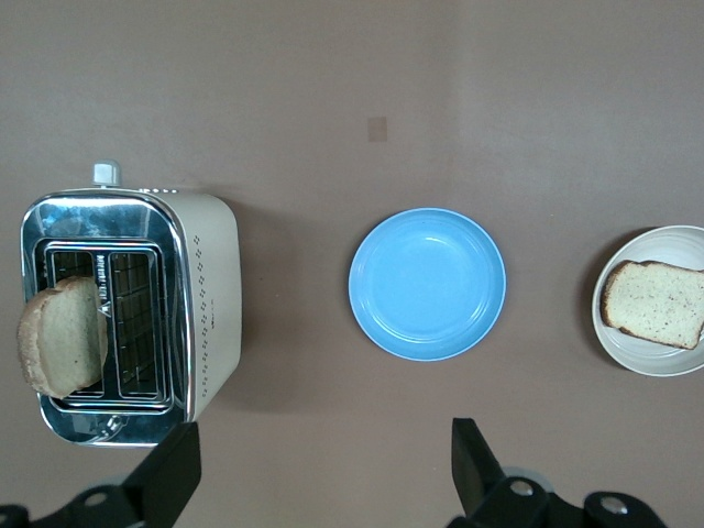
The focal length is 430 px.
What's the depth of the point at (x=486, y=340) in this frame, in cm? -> about 57.1 centimetres
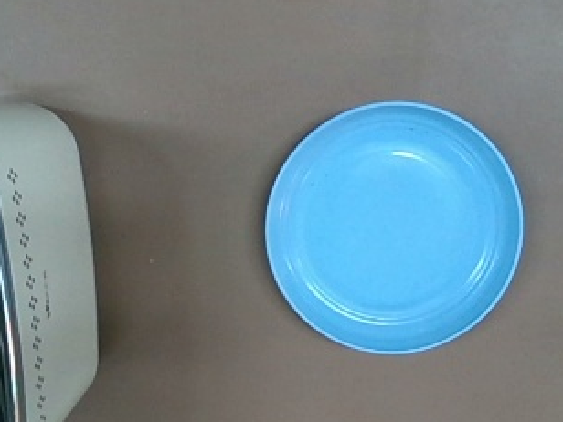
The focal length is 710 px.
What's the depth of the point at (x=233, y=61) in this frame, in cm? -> about 55.2 centimetres
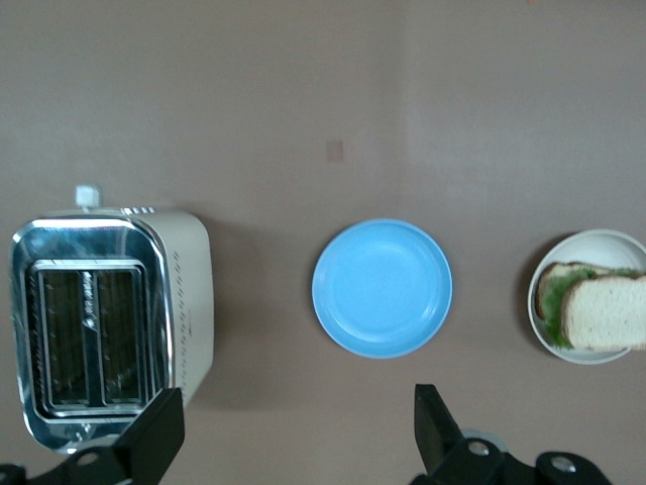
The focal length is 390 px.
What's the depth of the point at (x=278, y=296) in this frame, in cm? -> about 56.8 centimetres
